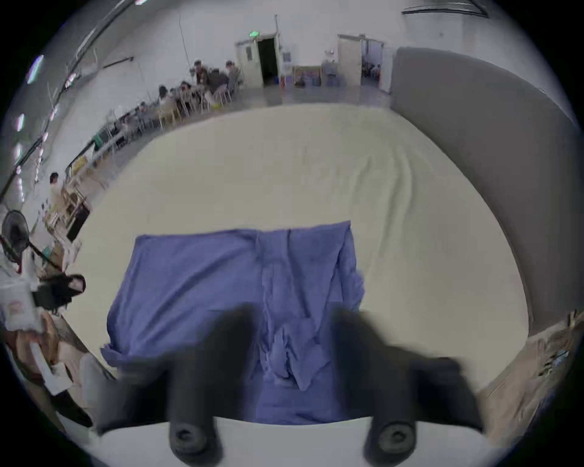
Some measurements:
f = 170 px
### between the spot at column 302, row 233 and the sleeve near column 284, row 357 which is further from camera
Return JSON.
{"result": "spot at column 302, row 233"}

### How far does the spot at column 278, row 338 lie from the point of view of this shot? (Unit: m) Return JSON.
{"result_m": 0.225}

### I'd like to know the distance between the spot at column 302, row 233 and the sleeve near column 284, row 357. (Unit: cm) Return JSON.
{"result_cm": 21.4}

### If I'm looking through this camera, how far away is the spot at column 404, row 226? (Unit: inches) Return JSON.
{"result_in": 13.0}

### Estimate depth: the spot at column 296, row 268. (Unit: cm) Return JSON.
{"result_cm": 28.8}

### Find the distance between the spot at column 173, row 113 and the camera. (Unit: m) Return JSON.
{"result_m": 3.396}

